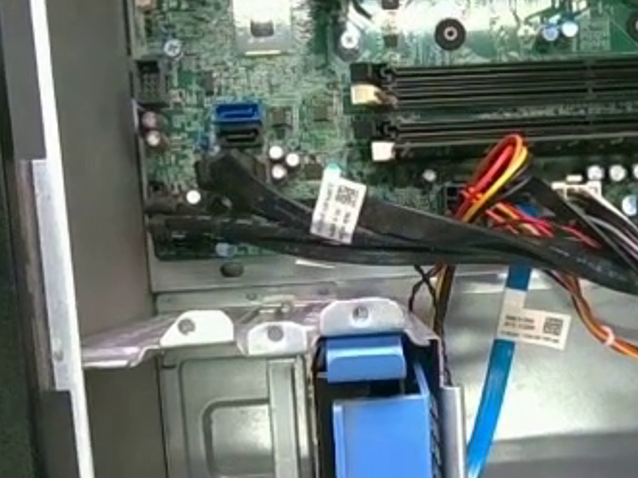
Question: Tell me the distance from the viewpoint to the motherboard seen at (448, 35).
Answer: 30.1 centimetres.

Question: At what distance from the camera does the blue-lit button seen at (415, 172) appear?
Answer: Not in view.

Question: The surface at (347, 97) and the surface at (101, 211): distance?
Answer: 10.7 centimetres.

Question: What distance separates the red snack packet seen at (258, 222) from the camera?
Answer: Not found.

